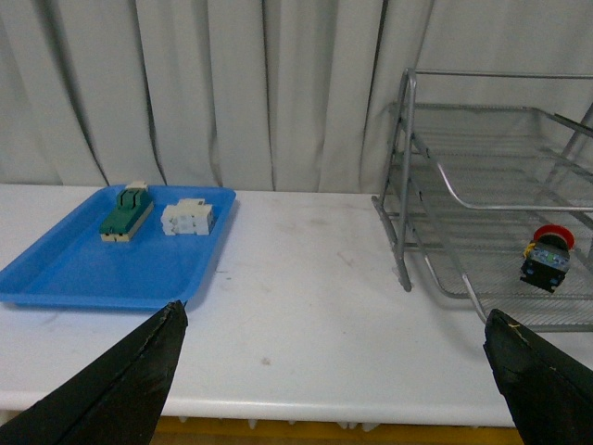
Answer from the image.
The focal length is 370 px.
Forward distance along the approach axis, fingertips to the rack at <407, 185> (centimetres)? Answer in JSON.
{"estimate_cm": 39}
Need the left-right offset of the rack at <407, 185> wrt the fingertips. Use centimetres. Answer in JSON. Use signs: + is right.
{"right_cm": 14}
